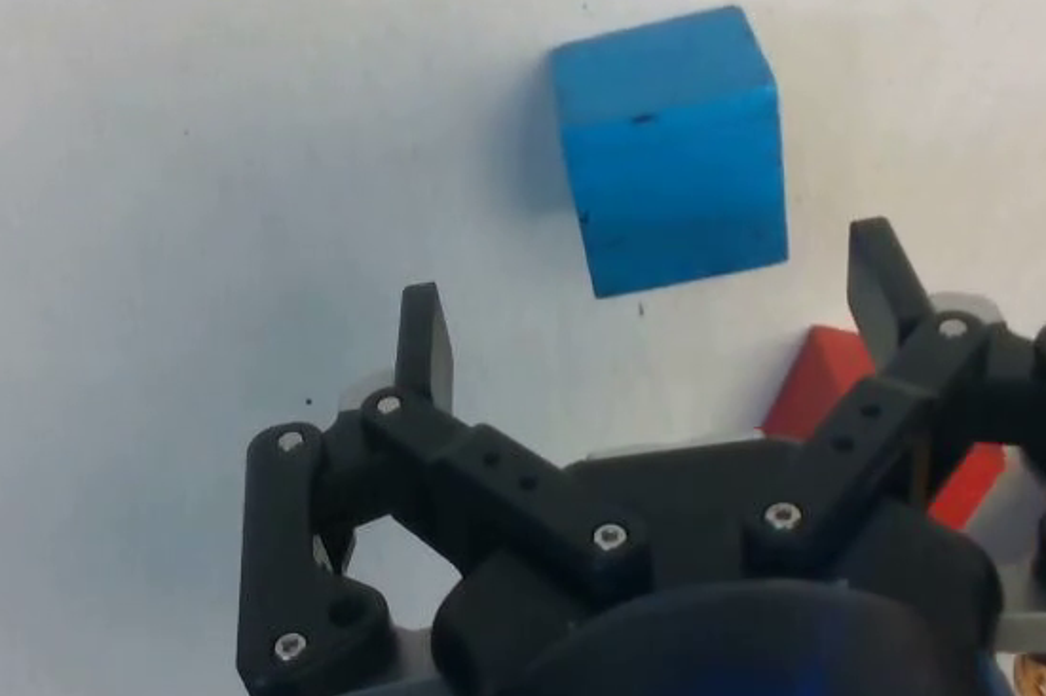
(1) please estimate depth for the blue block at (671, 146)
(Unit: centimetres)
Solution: approximately 27.1 cm
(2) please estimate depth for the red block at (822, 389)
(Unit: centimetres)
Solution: approximately 34.7 cm
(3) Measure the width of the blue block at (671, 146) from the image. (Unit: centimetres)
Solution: approximately 5.0 cm
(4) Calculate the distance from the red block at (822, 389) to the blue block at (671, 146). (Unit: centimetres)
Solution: approximately 11.0 cm
